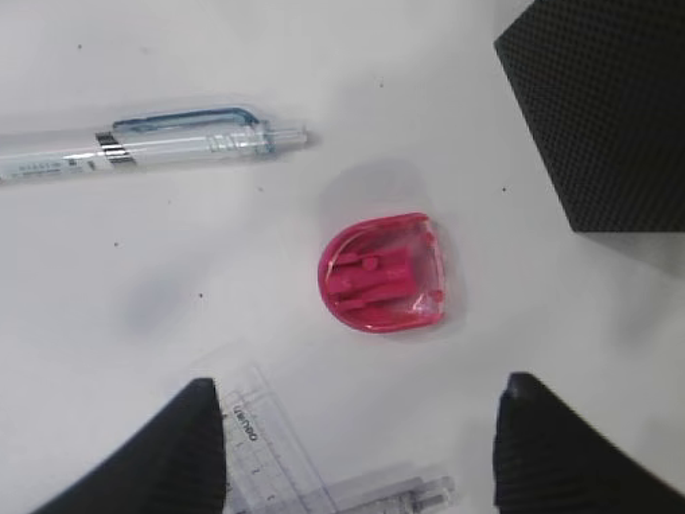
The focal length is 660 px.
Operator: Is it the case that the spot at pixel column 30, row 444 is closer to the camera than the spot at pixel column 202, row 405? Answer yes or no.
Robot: no
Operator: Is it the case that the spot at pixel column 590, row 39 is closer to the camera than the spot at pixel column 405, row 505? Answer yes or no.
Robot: yes
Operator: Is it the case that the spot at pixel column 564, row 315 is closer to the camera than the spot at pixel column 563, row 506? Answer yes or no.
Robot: no
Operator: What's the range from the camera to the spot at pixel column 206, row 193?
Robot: Depth: 21.8 cm.
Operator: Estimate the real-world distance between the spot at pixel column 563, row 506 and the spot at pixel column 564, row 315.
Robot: 14.6 cm
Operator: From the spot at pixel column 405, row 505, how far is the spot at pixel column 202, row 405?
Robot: 13.2 cm
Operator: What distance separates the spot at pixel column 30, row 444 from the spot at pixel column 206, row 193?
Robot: They're about 9.9 cm apart.
